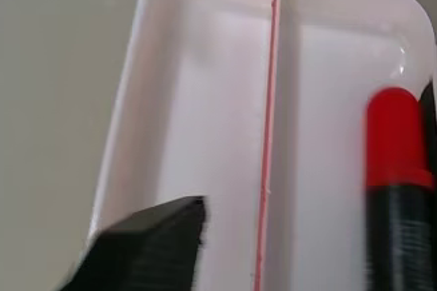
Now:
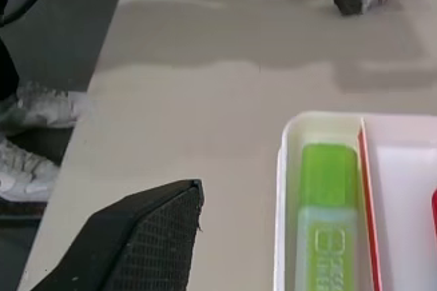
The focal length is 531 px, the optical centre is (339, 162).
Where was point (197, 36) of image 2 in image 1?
out of view
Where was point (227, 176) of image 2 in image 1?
[62, 42]
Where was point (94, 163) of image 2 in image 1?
out of view
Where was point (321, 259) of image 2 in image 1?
hidden
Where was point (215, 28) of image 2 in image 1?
out of view
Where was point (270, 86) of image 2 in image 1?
out of view
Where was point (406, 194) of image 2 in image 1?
[335, 100]
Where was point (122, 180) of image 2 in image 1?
out of view
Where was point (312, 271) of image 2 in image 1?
hidden
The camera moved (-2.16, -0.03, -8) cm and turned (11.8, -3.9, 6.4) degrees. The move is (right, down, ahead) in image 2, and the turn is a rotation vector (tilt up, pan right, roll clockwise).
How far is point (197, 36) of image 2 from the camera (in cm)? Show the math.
In image 1: out of view, so can't triangulate
Depth by eye: about 29.8 cm
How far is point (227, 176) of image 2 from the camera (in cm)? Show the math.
In image 1: (62, 42)
Lens distortion: small
Without the rotation = (62, 42) rotated by (-11.8, 3.9, -6.4) degrees = (106, 183)
Parallax in x = 106 - 227 = -121 px
Pixels from centre = 106 - 339 = -233 px
Depth = (focal length * move right - pixels from centre * move ahead) / parallax = (531 * (-2.16) - (-233) * (-8)) / (-121) = (-1146.96 - 1864) / (-121) = -3010.96 / (-121) = 24.9 cm
